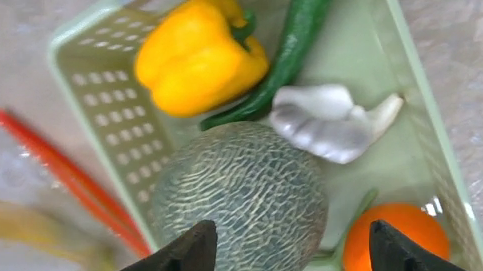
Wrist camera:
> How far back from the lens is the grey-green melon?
223 millimetres
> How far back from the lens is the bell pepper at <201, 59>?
246 millimetres
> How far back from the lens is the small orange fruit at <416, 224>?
270 millimetres
